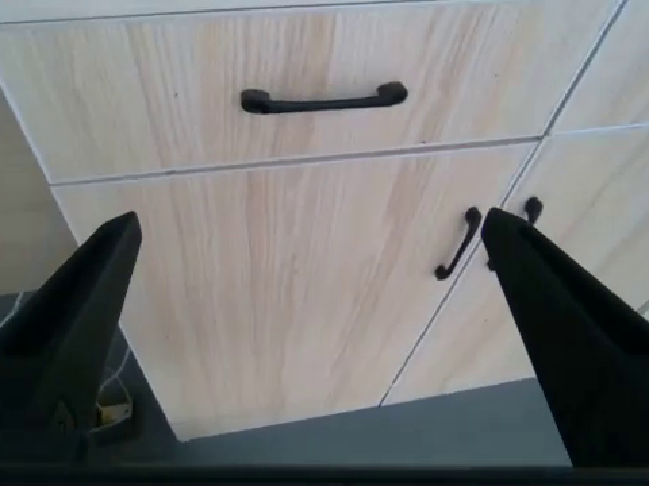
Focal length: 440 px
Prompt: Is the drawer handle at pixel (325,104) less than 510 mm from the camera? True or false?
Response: true

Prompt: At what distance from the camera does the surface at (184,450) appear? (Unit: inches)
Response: about 34.9 in

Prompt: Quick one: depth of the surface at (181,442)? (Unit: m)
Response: about 0.894 m

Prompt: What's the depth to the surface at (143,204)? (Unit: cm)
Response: about 38.3 cm

